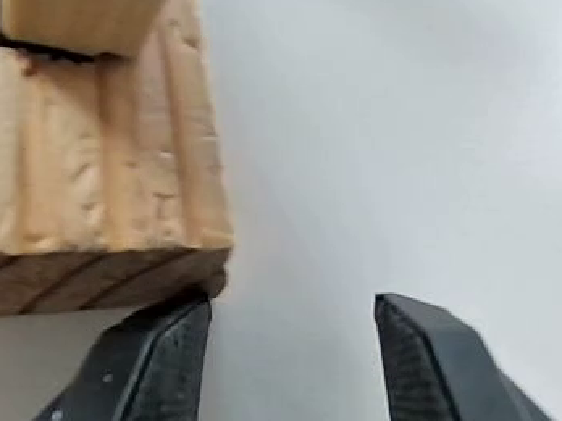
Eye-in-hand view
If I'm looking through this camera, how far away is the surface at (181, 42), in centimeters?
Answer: Maybe 9.6 centimeters.
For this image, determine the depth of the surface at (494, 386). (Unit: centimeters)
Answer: About 6.0 centimeters.
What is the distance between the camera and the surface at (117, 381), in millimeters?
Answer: The camera is 64 millimeters from the surface at (117, 381).
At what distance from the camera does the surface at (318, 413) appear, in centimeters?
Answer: 9.1 centimeters from the camera.
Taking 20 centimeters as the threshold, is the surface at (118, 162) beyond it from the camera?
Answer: No
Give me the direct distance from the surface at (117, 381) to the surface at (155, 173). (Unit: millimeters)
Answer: It's about 33 millimeters.
